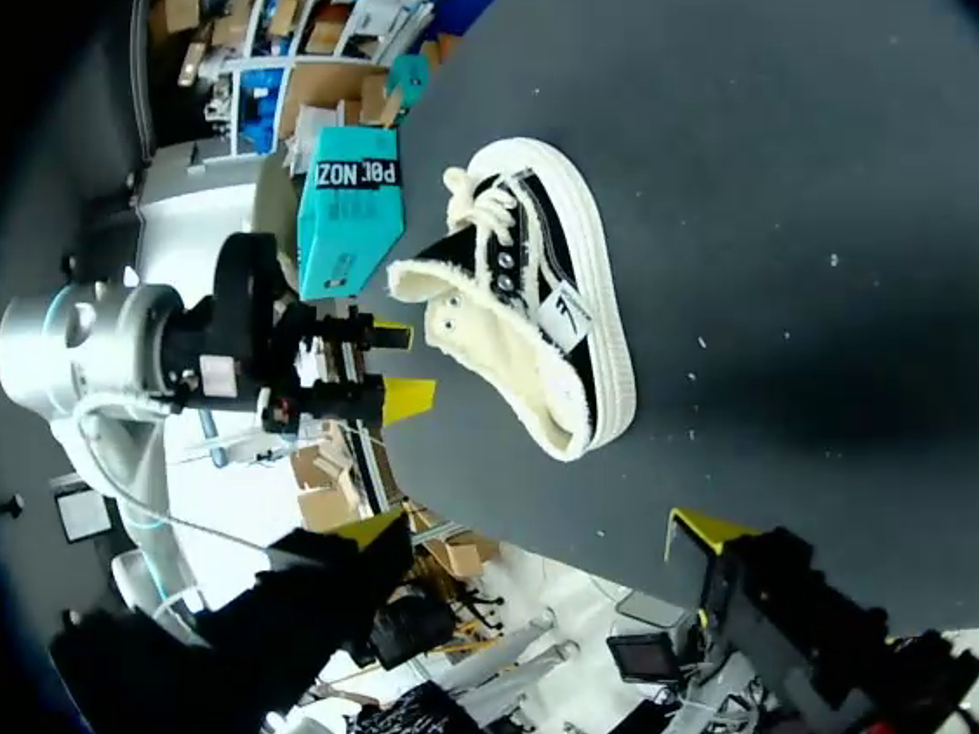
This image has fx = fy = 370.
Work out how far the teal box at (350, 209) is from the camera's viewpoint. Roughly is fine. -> Somewhere near 0.46 metres.
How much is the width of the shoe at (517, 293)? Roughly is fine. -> It's about 0.14 metres across.
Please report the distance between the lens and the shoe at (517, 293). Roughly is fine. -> The depth is 0.21 metres.
